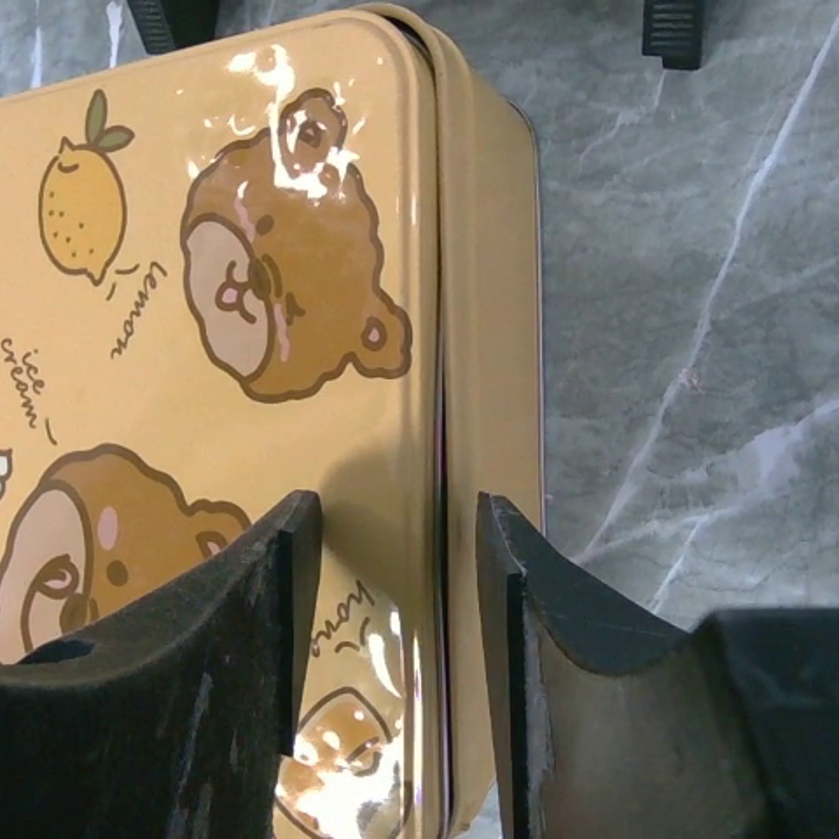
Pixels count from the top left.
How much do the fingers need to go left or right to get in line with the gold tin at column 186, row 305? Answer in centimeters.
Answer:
Close to 4.7 cm to the left.
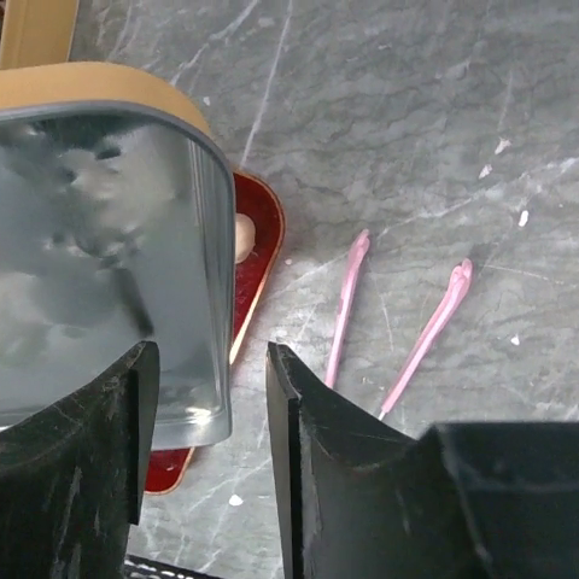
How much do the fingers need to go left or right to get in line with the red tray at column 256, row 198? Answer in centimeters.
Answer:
Close to 1.9 cm to the right.
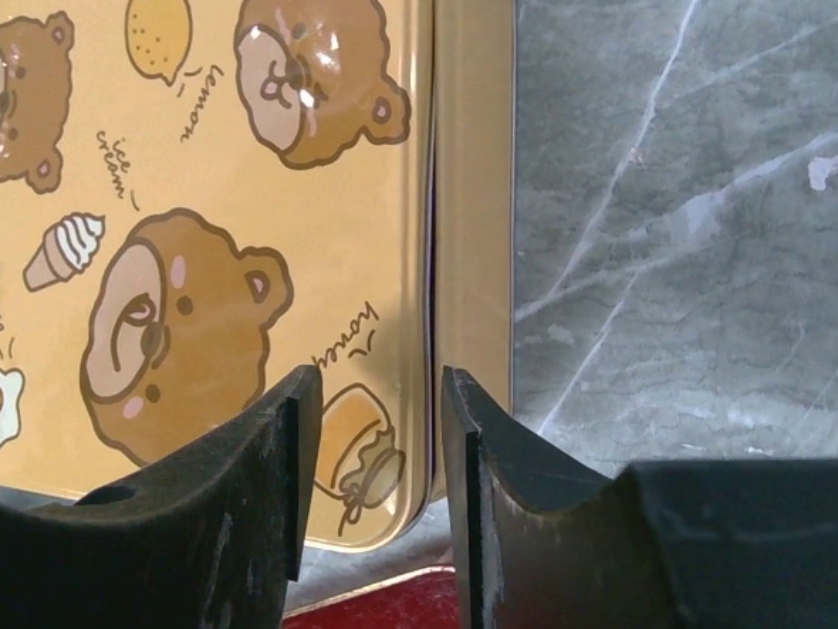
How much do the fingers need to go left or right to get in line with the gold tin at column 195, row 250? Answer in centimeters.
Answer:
Close to 5.5 cm to the left.
